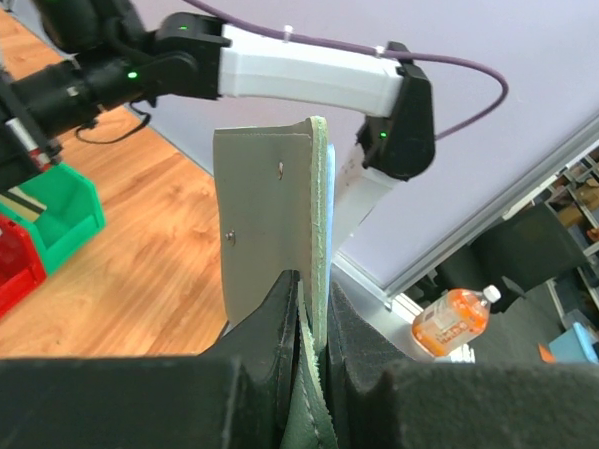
How distant is pixel (265,52) from pixel (387,120), in cm? Roughly is fine. Number only. -> 14
Depth ordering question: pixel (250,270) in front of pixel (389,357) relative to the camera? Write 1 for yes and 0 for no. -> 0
what is distance between pixel (250,270) and pixel (507,276)
Give it in cm. Roughly is fine. Number only. -> 264
Pixel (75,118) to pixel (503,262), how far, in cm? Roughly is fine. Number only. -> 264
Does pixel (265,52) fall at a range of less than 100 cm from the camera? Write 1 for yes and 0 for no. -> 1
